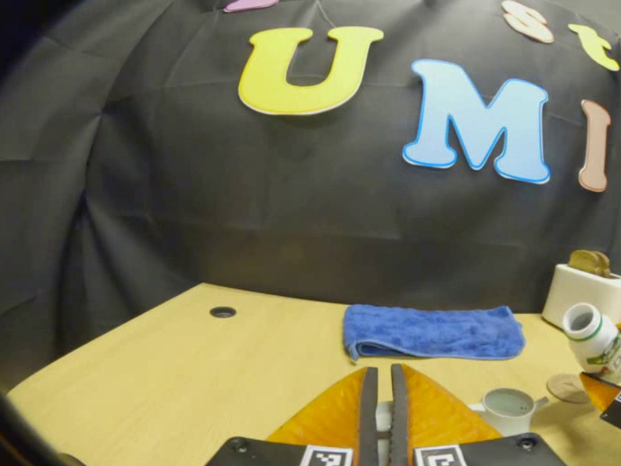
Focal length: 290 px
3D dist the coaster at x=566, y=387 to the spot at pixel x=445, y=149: 624mm.
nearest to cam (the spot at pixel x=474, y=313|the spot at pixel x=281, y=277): The spot at pixel x=474, y=313.
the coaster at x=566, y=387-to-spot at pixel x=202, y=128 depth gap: 405mm.
